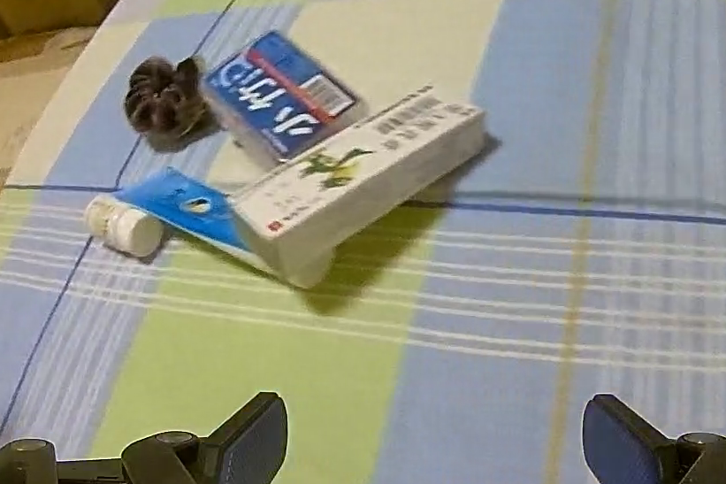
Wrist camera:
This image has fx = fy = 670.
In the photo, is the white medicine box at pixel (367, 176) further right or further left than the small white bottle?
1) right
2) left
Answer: 1
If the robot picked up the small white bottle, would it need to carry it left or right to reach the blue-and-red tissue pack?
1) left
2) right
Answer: 2
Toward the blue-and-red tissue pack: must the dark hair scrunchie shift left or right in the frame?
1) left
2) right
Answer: 2
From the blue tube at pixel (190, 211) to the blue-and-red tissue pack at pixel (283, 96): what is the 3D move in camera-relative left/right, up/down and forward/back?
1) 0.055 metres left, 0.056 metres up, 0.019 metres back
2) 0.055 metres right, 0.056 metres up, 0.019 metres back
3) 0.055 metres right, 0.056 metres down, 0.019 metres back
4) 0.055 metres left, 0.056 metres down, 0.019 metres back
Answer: 2
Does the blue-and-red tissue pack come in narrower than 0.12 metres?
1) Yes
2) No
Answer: 1
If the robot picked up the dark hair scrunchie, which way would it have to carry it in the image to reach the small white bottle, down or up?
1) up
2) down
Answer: 2
